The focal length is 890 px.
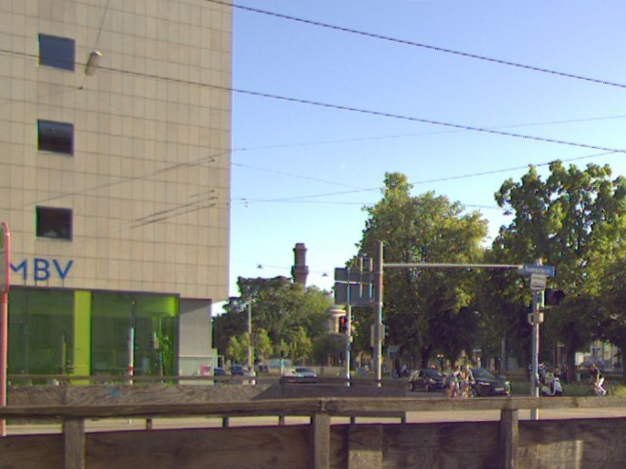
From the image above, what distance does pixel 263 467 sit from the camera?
5.69 m

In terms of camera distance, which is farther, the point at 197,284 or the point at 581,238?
the point at 581,238

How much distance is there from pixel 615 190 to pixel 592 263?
1077 cm

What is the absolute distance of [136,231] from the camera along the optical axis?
131ft

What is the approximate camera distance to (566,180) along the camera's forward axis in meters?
64.7

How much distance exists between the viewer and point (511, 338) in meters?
70.7

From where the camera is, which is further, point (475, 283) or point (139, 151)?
point (475, 283)

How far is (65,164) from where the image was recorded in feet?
130

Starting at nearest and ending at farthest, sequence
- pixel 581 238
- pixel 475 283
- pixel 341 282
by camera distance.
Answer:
pixel 341 282
pixel 581 238
pixel 475 283

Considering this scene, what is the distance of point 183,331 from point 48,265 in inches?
228

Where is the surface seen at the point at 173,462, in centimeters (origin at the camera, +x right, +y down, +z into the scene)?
(-81, 131, 550)

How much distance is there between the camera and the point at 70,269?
128ft

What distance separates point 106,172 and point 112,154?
2.49 feet

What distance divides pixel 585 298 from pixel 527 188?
9.25 metres

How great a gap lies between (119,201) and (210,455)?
35.2 metres

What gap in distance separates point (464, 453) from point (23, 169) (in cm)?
3518

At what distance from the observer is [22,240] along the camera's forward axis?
3859 cm

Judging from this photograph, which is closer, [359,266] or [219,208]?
[359,266]

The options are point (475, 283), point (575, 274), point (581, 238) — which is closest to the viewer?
point (575, 274)

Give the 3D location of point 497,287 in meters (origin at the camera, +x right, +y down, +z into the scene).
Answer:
(14.40, 3.80, 69.17)

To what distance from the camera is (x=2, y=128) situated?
3893cm

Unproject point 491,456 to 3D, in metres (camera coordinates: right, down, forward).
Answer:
(1.26, 1.52, 6.20)

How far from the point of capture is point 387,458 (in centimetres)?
597
